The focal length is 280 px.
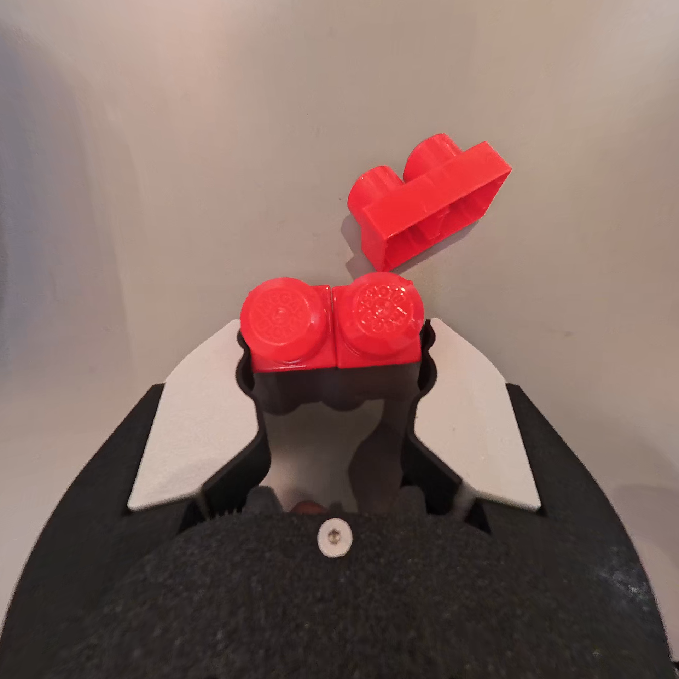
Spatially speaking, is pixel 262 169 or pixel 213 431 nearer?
pixel 213 431

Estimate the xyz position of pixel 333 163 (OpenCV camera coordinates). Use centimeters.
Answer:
(-0.3, -9.7, 15.8)

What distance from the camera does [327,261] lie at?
0.150m

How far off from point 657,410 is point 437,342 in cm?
12.4

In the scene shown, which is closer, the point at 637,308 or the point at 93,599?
the point at 93,599

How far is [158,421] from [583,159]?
0.760ft

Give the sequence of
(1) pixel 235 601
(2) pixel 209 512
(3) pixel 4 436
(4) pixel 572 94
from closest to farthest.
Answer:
(1) pixel 235 601, (2) pixel 209 512, (3) pixel 4 436, (4) pixel 572 94

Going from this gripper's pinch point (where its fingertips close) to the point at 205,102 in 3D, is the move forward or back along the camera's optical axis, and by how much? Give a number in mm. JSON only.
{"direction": "forward", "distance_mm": 21}

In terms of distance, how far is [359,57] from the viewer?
16.7 centimetres

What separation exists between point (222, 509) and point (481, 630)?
2.11 inches

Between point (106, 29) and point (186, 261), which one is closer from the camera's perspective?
point (186, 261)

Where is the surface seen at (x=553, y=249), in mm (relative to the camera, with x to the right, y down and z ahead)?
(112, -47, 149)

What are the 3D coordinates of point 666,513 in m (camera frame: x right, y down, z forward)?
(0.148, 0.079, 0.129)

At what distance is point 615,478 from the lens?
132 mm

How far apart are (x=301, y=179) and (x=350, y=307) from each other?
0.107 metres

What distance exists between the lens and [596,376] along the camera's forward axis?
13.9 cm

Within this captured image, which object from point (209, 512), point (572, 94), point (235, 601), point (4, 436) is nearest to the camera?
point (235, 601)

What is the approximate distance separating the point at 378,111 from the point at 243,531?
0.661ft

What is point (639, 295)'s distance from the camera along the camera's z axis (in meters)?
0.144

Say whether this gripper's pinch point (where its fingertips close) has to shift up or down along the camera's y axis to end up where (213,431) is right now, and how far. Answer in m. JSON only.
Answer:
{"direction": "down", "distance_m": 0.033}

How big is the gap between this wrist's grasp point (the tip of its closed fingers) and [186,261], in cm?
8.6

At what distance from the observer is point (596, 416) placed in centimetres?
13.6

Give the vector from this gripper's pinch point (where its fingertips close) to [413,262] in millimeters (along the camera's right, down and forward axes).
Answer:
(40, -31, 6)

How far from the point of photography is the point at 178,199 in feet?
0.511

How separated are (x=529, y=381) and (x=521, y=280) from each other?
5.1 centimetres

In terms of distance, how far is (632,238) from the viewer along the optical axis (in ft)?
0.488

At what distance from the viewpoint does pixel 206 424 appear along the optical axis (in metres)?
0.074
